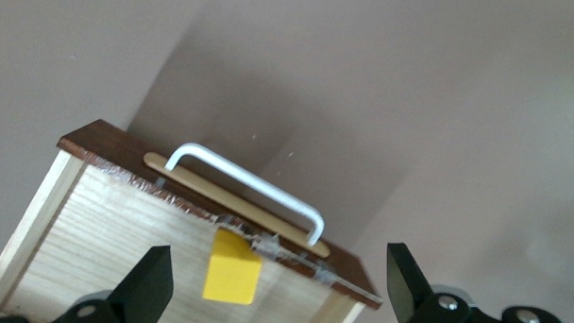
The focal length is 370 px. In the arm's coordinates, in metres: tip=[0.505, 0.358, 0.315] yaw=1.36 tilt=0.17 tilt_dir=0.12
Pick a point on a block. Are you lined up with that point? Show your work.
Block: pixel (233, 269)
Spot straight below the gripper: (279, 98)
Gap right in the picture ≈ -0.047 m
Gap up in the picture ≈ -0.127 m
Picture right, in the arm's axes = (cos(yaw), sin(yaw)) = (cos(1.36), sin(1.36)) = (0.209, 0.978)
Picture up, in the arm's axes = (-sin(yaw), cos(yaw)) = (-0.978, 0.209)
Move = gap right × picture right + gap up × picture up = -0.047 × (0.209, 0.978) + (-0.127) × (-0.978, 0.209) = (0.114, -0.073) m
Goal = tip + move = (0.505, 0.358) + (0.114, -0.073) = (0.619, 0.285) m
Length of the move = √(0.114² + (-0.073)²) = 0.135 m
Lined up (within 0.02 m)? 0.135 ≥ 0.02, so no
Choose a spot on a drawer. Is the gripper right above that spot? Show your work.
Drawer: pixel (103, 241)
Spot straight below the gripper: (279, 98)
Gap right in the picture ≈ -0.181 m
Gap up in the picture ≈ -0.116 m
Picture right, in the arm's axes = (cos(yaw), sin(yaw)) = (cos(1.36), sin(1.36)) = (0.209, 0.978)
Picture up, in the arm's axes = (-sin(yaw), cos(yaw)) = (-0.978, 0.209)
Move = gap right × picture right + gap up × picture up = -0.181 × (0.209, 0.978) + (-0.116) × (-0.978, 0.209) = (0.076, -0.201) m
Goal = tip + move = (0.505, 0.358) + (0.076, -0.201) = (0.581, 0.157) m
Length of the move = √(0.076² + (-0.201)²) = 0.215 m
Lined up (within 0.02 m)? 0.215 ≥ 0.02, so no
